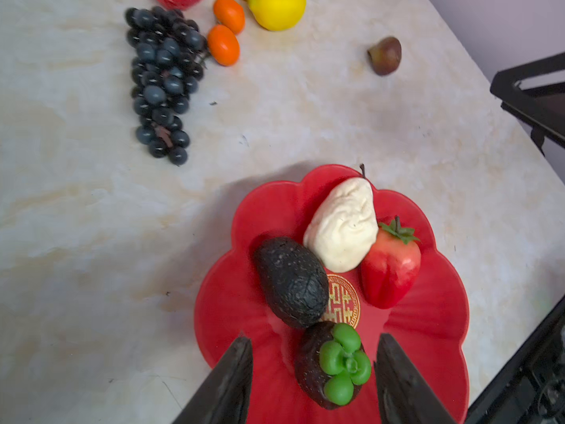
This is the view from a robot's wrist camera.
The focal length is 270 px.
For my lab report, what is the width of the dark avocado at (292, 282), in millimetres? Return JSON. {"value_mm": 53}
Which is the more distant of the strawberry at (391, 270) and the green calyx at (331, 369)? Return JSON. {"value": "strawberry"}
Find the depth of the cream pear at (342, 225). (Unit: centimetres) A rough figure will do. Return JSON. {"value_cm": 24}
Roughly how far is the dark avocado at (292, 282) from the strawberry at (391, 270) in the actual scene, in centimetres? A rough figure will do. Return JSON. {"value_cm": 10}
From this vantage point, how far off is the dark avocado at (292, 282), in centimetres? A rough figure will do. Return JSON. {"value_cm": 22}
